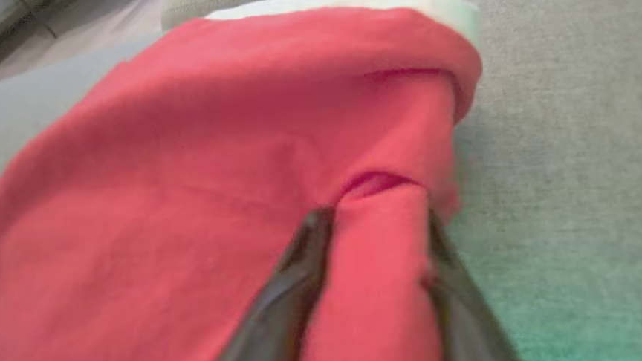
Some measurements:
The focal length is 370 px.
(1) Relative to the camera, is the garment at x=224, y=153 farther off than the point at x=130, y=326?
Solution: yes
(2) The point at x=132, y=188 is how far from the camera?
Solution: It's roughly 11.2 centimetres from the lens.
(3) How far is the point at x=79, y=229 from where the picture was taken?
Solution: Somewhere near 10.8 centimetres.
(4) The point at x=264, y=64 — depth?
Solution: Close to 10.3 centimetres.
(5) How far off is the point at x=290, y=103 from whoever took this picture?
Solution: It's roughly 10.6 centimetres from the lens.
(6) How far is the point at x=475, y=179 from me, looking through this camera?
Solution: Its depth is about 10.9 centimetres.
